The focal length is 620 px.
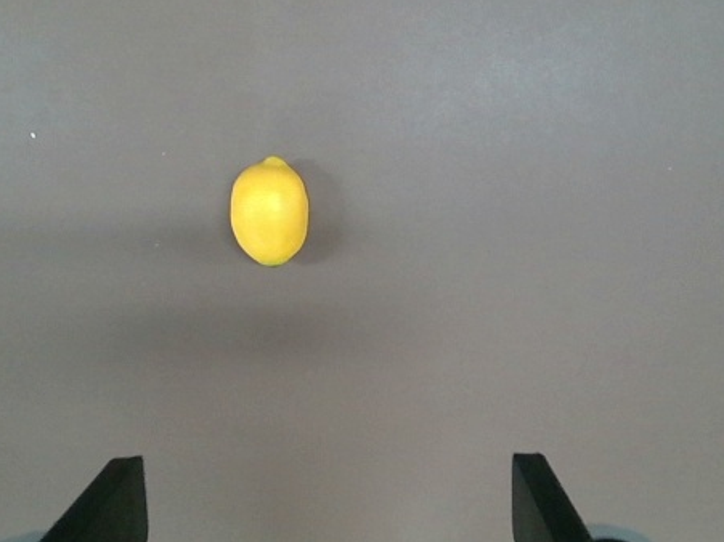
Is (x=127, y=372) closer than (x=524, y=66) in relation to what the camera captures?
No

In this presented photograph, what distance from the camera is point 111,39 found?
534 millimetres

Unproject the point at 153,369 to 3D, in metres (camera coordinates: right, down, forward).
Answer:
(-0.198, 0.093, 0.598)

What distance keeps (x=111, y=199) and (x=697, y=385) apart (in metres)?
0.566

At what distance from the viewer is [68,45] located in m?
0.537

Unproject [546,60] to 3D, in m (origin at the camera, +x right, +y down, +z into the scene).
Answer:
(0.158, -0.180, 0.519)

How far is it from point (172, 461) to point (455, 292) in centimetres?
32.1

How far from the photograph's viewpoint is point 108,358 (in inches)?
23.52

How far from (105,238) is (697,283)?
0.541 meters

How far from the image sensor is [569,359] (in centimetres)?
57.5

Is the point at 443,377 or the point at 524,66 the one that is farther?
the point at 443,377

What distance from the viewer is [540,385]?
58.2 cm

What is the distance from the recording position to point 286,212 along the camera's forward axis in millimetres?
496

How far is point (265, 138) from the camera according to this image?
0.546 metres

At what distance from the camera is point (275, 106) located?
21.23 inches

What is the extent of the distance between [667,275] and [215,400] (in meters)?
0.433

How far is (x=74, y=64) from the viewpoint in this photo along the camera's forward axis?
21.27 inches

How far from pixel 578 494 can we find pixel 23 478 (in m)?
0.547

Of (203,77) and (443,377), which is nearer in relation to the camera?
(203,77)

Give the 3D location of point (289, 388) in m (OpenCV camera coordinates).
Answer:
(-0.068, 0.111, 0.596)

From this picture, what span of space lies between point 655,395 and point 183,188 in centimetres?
47.5
